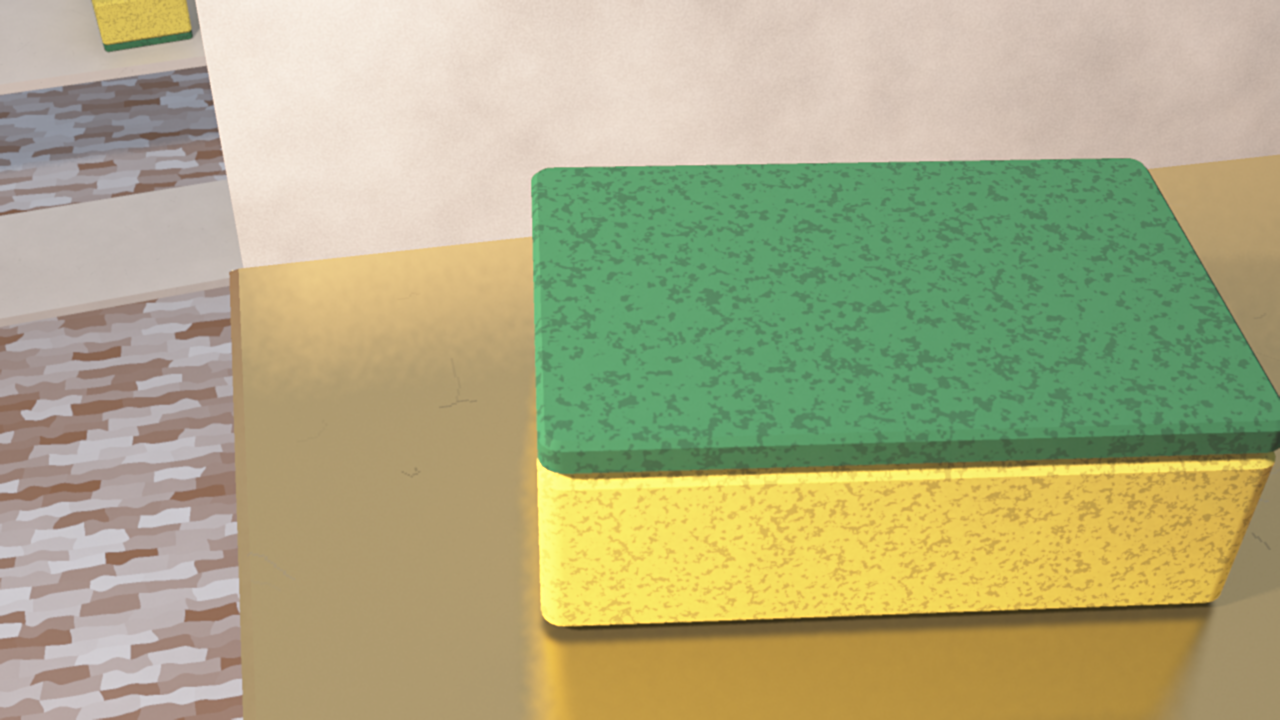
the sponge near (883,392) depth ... 20.5 centimeters
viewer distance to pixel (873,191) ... 24.1 centimeters
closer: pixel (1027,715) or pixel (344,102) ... pixel (1027,715)
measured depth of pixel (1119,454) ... 20.3 centimeters
